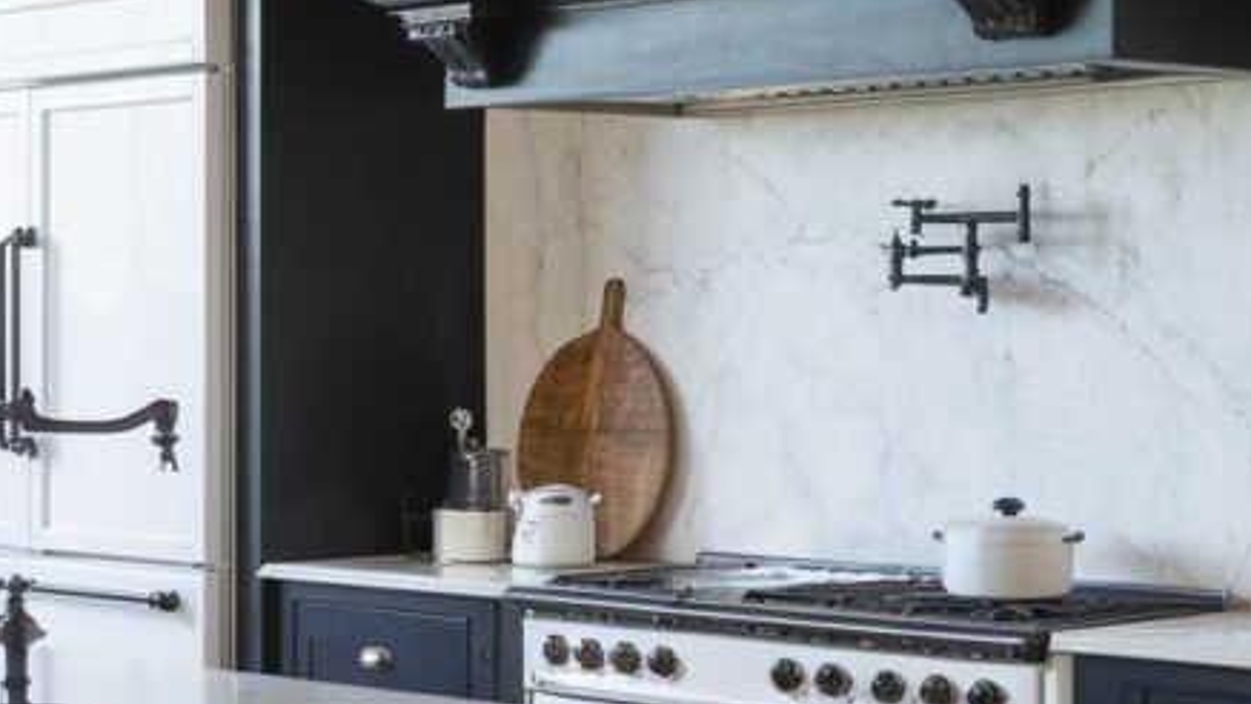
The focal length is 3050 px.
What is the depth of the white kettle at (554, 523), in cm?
593.0
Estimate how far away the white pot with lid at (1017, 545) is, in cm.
502.0
